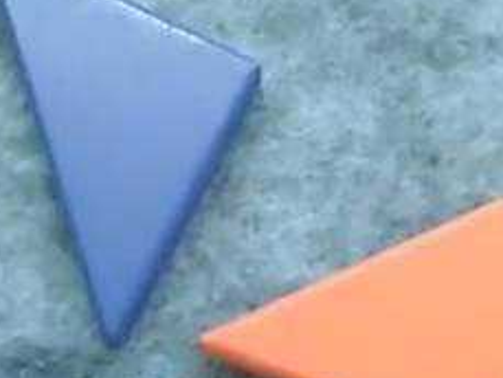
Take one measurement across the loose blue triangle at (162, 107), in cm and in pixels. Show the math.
Actual span ~ 3.2 cm
Endpoints: (43, 143), (258, 79)
Span in pixels = sqrt((258 - 43)**2 + (143 - 79)**2) = 224 px
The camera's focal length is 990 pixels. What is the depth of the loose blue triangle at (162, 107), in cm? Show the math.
Distance = focal length * actual span / span in pixels = 990 * 3.2 / 224 = 14.1 cm
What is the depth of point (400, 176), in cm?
14.8
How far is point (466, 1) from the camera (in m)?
0.153
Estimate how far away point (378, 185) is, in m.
0.148
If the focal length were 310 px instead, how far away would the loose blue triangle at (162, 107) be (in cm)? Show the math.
Distance = focal length * actual span / span in pixels = 310 * 3.2 / 224 = 4.4 cm
